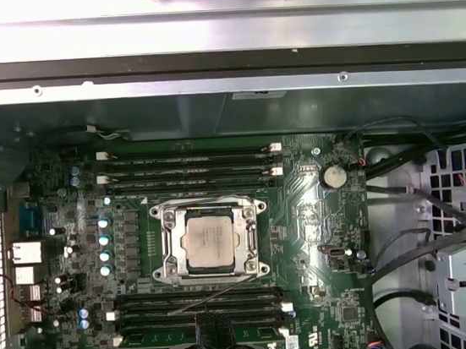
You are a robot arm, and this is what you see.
### Cropping away the half of the image without the round silver coin battery seen at <332, 177>, which half would be kept, right or left?
right

### If a zoomed-in crop is centered on the round silver coin battery seen at <332, 177> and I want it on the cpu instead, which way do I slide the crop, right or left?
left

### To push the green printed motherboard seen at <305, 244> off the nearer of the photo's left and right edges, which side of it do I poke, right or left?
left

